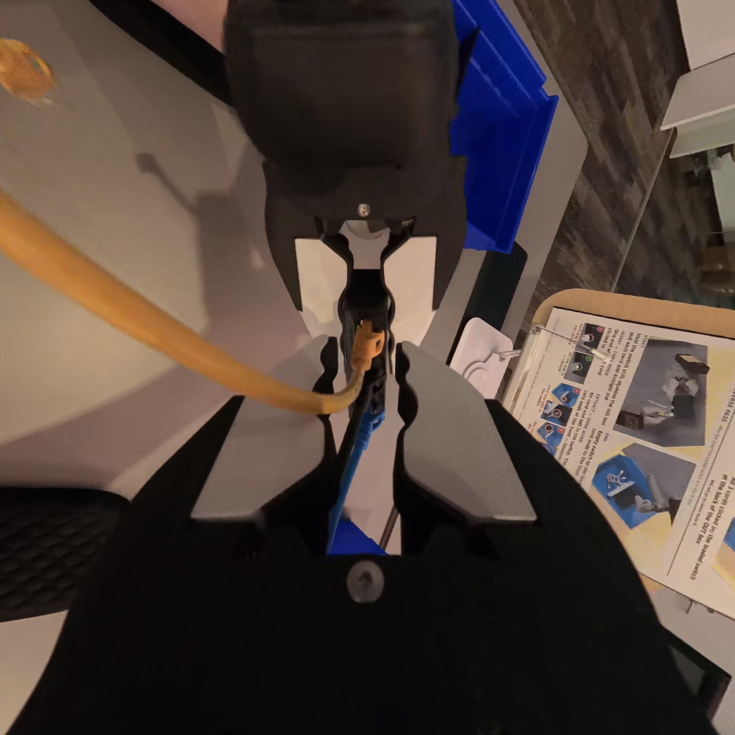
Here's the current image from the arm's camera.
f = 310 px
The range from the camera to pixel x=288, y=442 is 8 cm.
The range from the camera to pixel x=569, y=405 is 42 cm.
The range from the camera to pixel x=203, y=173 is 31 cm.
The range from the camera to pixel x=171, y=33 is 26 cm.
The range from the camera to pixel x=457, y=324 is 55 cm.
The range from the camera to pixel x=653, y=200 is 257 cm.
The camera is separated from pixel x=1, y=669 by 31 cm.
